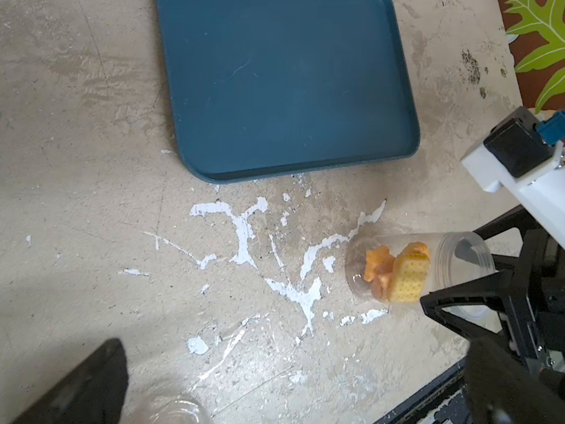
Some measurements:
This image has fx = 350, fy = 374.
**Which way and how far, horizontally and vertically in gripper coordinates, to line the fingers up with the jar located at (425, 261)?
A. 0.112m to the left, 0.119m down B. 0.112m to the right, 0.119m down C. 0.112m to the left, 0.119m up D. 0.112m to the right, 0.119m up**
B

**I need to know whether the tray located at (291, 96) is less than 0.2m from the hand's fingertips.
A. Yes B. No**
B

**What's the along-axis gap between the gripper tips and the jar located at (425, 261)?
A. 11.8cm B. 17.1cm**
B

